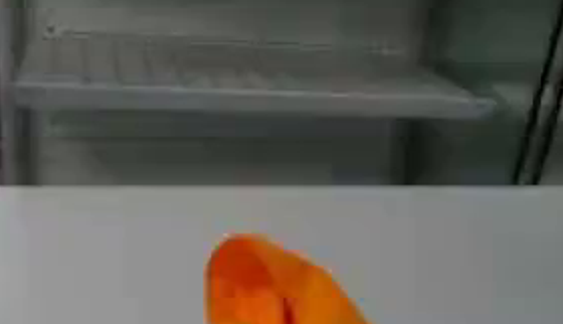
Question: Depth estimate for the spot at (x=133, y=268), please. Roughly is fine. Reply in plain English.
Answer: Looks like 18 inches.

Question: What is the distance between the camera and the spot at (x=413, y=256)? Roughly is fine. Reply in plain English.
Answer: Depth: 21 inches.

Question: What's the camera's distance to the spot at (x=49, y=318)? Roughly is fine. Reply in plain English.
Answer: Roughly 16 inches.

